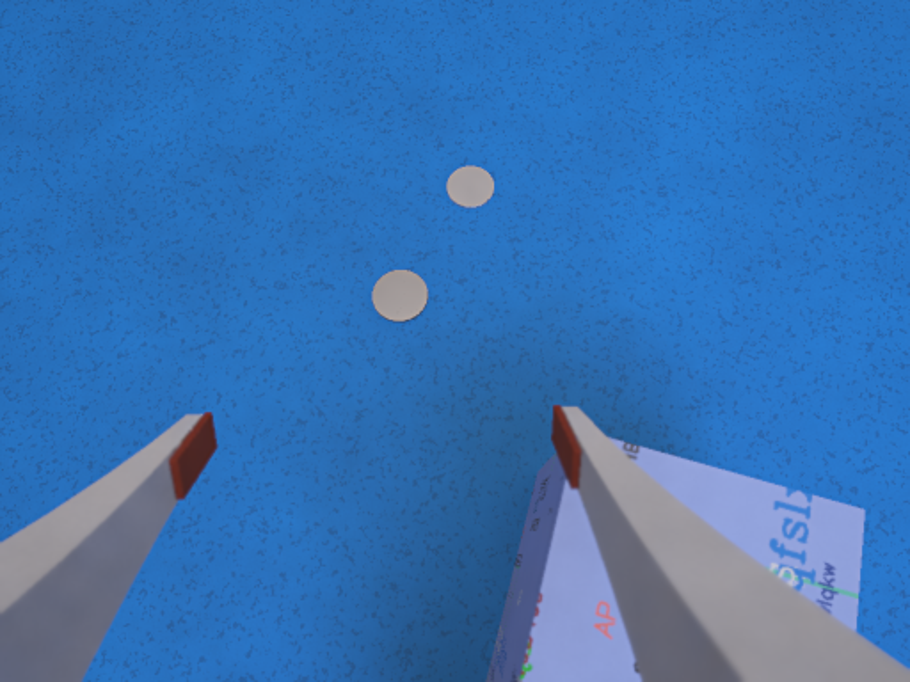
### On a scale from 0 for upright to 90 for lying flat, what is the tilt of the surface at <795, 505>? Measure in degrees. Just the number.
90

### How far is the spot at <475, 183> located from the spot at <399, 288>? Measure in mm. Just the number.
64

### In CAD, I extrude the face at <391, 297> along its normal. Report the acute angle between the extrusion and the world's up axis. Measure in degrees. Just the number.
0

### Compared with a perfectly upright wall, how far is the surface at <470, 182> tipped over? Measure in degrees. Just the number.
90

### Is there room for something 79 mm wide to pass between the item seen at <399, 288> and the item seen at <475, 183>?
No

